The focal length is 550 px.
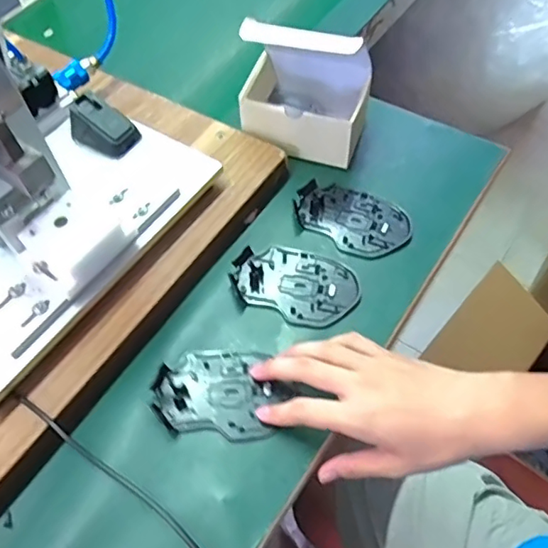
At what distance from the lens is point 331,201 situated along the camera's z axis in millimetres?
566

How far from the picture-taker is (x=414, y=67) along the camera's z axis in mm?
1314

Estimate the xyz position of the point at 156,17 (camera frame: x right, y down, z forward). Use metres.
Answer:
(-0.244, -0.532, 1.148)

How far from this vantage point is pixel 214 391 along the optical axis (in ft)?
1.52

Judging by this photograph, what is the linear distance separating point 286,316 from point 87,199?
210 millimetres

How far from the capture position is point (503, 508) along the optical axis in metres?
0.55

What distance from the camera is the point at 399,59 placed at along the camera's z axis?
1315 millimetres

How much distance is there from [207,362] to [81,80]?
34.6 centimetres

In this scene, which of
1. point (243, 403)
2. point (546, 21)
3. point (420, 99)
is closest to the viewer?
point (243, 403)

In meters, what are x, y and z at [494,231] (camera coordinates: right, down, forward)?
(0.572, -0.111, 1.437)

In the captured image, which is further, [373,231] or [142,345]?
[373,231]

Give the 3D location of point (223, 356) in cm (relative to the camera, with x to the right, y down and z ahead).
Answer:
(-4.3, 7.2, 48.0)

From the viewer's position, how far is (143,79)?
120.4 cm

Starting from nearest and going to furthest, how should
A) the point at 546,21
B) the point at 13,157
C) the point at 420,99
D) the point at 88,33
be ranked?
the point at 13,157 → the point at 88,33 → the point at 546,21 → the point at 420,99

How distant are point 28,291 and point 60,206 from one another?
0.07 metres

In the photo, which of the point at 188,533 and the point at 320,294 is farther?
the point at 320,294

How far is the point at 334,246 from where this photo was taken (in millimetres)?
537

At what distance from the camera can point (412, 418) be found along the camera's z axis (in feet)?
1.27

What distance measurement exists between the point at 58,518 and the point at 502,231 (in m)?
1.31

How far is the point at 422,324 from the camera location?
125.6 centimetres

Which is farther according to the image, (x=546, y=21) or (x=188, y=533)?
(x=546, y=21)

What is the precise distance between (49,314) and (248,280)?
17.4cm

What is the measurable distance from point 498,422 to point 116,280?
1.069 ft
